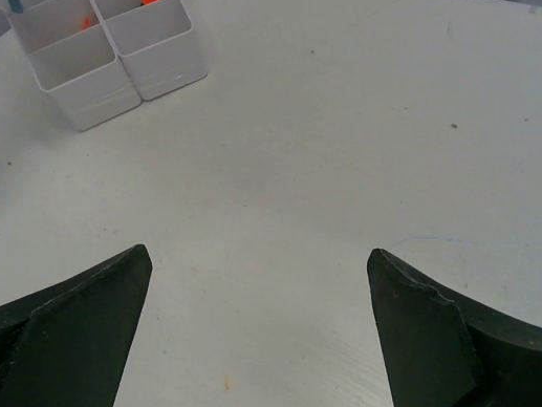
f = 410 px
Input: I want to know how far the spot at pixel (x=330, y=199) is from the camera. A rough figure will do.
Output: approximately 41 cm
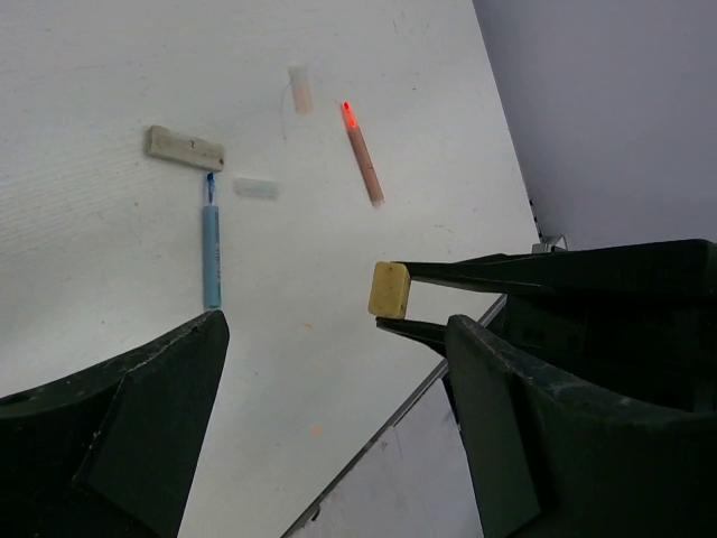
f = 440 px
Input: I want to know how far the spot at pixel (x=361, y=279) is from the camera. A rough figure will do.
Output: approximately 44 cm
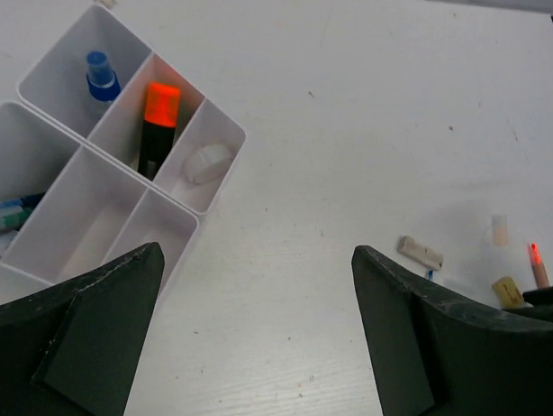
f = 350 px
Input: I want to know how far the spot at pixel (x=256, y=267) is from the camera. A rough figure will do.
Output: approximately 37 cm
